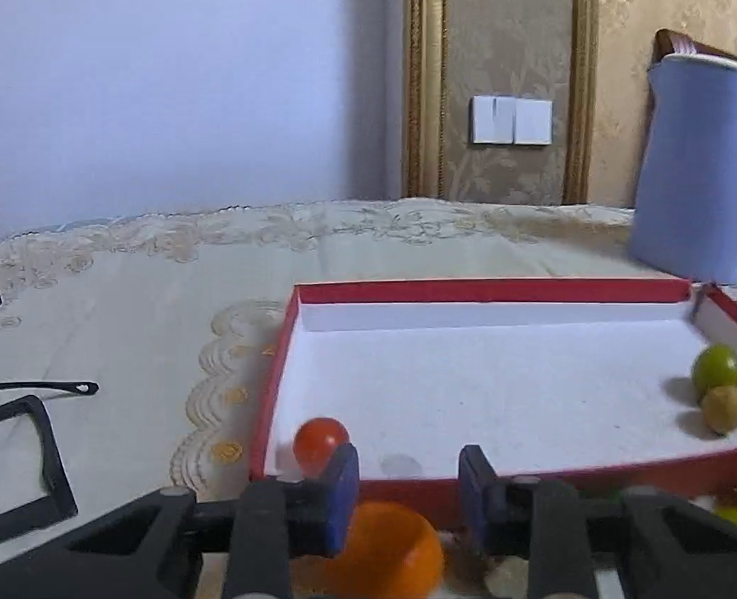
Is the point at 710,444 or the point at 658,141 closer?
the point at 710,444

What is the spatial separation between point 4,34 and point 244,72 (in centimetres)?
48.2

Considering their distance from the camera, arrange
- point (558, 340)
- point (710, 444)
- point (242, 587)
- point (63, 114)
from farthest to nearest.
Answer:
point (63, 114) > point (558, 340) > point (710, 444) > point (242, 587)

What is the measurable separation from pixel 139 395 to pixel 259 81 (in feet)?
2.432

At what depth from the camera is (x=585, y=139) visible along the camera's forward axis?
39.19 inches

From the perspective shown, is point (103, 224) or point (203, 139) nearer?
point (103, 224)

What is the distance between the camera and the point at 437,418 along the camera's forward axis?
0.903 feet

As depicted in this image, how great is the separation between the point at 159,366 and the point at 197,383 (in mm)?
39

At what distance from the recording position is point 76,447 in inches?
9.96

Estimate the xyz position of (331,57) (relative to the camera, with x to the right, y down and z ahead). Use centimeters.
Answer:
(-7.4, -44.5, 90.7)

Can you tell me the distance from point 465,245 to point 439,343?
0.219m

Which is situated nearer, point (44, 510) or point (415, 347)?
point (44, 510)

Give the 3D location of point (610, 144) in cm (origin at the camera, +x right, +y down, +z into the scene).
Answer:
(53.6, -35.8, 107.0)

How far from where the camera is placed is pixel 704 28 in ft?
3.397

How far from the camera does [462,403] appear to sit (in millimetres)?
286

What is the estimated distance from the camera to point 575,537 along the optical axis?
0.073 m

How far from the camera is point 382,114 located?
3.187ft

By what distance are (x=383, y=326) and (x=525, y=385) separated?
0.108 m

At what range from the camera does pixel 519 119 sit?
94.7cm

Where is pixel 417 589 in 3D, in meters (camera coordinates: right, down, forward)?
(0.015, 0.093, 0.152)

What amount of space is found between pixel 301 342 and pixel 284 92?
2.299ft

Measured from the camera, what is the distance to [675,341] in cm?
34.1

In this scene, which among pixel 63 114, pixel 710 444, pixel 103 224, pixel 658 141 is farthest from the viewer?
pixel 63 114
